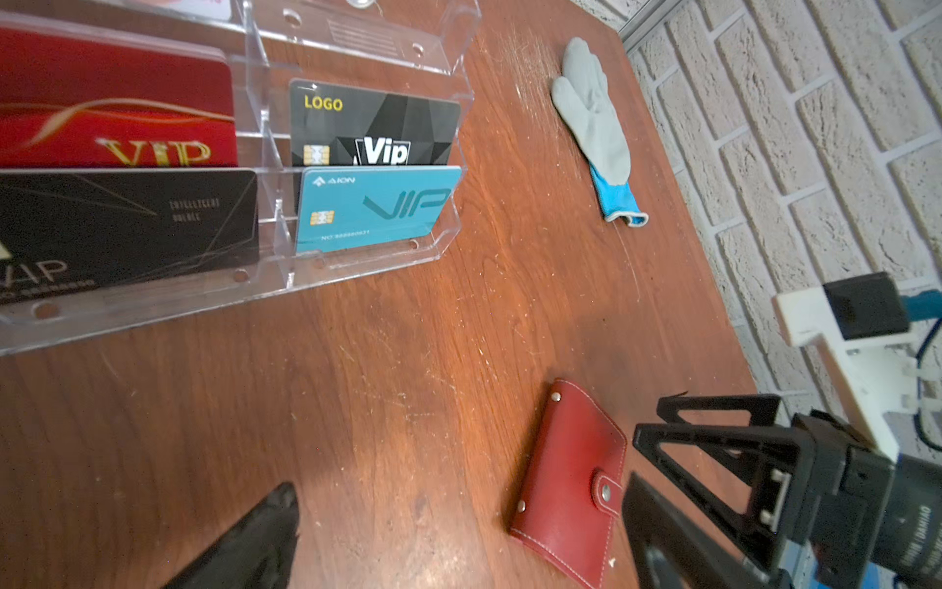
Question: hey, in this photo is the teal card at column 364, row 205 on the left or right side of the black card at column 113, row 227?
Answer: right

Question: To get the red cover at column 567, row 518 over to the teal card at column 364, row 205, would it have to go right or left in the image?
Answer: left

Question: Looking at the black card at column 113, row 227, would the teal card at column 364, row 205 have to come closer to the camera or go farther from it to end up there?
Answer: closer

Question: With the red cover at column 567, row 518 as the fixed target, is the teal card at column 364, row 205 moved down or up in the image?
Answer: down

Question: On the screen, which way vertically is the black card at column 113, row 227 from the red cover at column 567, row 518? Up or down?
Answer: up

